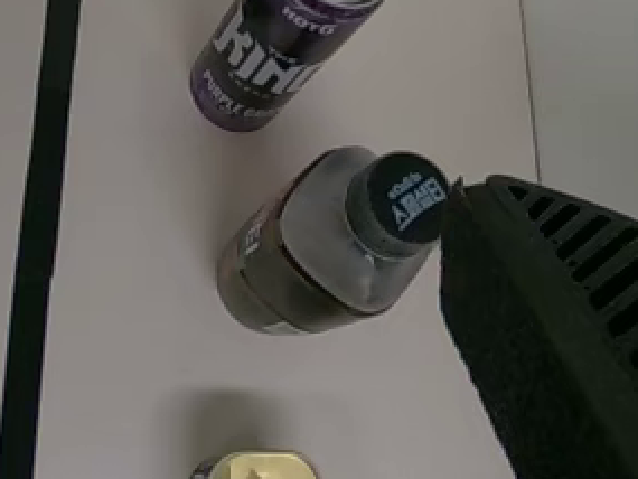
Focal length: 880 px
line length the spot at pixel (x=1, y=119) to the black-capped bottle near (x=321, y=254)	205 mm
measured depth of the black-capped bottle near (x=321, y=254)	375 mm
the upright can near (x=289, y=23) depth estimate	395 mm
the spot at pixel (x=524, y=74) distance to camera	608 mm
